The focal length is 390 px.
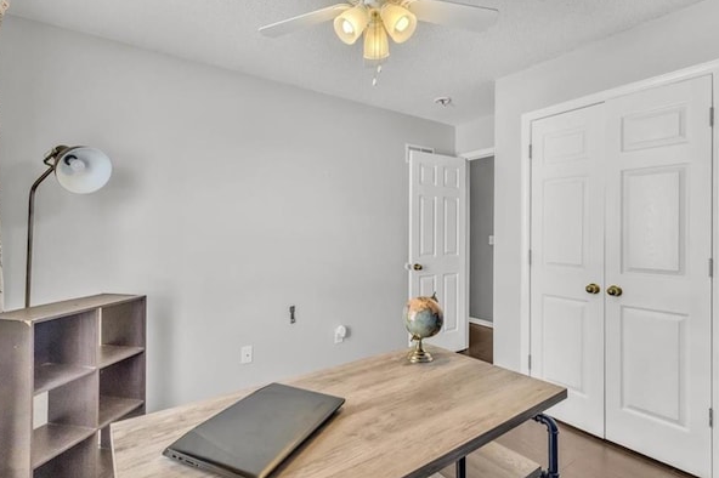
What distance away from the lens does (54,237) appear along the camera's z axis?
6.97ft

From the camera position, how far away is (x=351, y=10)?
143 cm

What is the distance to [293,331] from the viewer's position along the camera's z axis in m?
3.12

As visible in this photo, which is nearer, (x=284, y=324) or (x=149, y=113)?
(x=149, y=113)

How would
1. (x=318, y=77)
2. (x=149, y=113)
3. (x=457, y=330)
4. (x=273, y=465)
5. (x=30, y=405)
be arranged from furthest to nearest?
(x=457, y=330) → (x=318, y=77) → (x=149, y=113) → (x=30, y=405) → (x=273, y=465)

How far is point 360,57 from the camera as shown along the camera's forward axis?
8.47 feet

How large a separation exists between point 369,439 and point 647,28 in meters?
2.53

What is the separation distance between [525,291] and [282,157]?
203cm

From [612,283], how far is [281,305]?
2.22 metres

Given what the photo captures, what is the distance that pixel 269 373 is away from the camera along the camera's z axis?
3009 mm

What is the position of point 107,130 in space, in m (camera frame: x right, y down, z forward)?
(-1.50, -0.64, 2.29)

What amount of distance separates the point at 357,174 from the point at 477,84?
3.96 ft

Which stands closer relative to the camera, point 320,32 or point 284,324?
point 320,32

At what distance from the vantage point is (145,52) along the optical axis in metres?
2.42

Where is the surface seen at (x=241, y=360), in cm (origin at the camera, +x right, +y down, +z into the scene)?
(-86, 89, 285)

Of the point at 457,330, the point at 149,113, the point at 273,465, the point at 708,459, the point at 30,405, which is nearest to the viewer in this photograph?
the point at 273,465

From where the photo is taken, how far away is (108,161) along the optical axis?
6.64ft

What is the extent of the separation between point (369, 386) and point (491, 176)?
180 inches

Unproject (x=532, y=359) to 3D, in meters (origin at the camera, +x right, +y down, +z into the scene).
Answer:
(1.18, 0.82, 2.72)

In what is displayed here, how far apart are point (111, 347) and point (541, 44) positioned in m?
3.03

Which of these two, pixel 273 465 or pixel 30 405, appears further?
pixel 30 405

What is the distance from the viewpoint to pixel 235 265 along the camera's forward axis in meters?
2.82

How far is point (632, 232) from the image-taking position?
2230 mm
